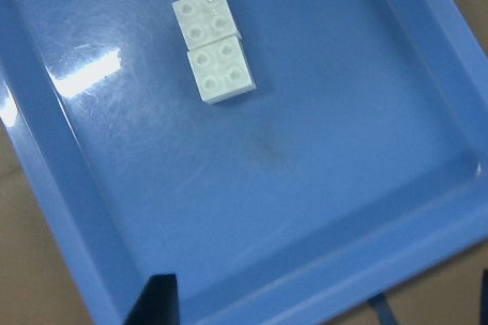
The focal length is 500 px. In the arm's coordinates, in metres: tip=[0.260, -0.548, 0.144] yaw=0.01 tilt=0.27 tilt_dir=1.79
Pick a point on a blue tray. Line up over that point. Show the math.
Blue tray: at (379, 152)
Going straight down, the gripper lands at: (325, 234)
Gap right in the picture ≈ 0.034 m
Gap up in the picture ≈ 0.049 m
Picture right, in the arm's axes = (cos(yaw), sin(yaw)) = (cos(0.01), sin(0.01)) = (1.000, 0.010)
Picture up, in the arm's axes = (-sin(yaw), cos(yaw)) = (-0.010, 1.000)
Move = gap right × picture right + gap up × picture up = 0.034 × (1.000, 0.010) + 0.049 × (-0.010, 1.000) = (0.034, 0.049) m
Target = tip + move = (0.260, -0.548) + (0.034, 0.049) = (0.294, -0.499) m
Length of the move = √(0.034² + 0.049²) = 0.060 m
Lined up before moving (within 0.02 m)? 0.060 ≥ 0.02, so no
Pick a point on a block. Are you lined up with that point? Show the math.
Block: at (222, 74)
Going straight down, the gripper lands at: (325, 234)
Gap right in the picture ≈ -0.059 m
Gap up in the picture ≈ 0.097 m
Picture right, in the arm's axes = (cos(yaw), sin(yaw)) = (cos(0.01), sin(0.01)) = (1.000, 0.010)
Picture up, in the arm's axes = (-sin(yaw), cos(yaw)) = (-0.010, 1.000)
Move = gap right × picture right + gap up × picture up = -0.059 × (1.000, 0.010) + 0.097 × (-0.010, 1.000) = (-0.060, 0.096) m
Target = tip + move = (0.260, -0.548) + (-0.060, 0.096) = (0.200, -0.452) m
Length of the move = √((-0.060)² + 0.096²) = 0.113 m
Lined up (within 0.02 m)? 0.113 ≥ 0.02, so no
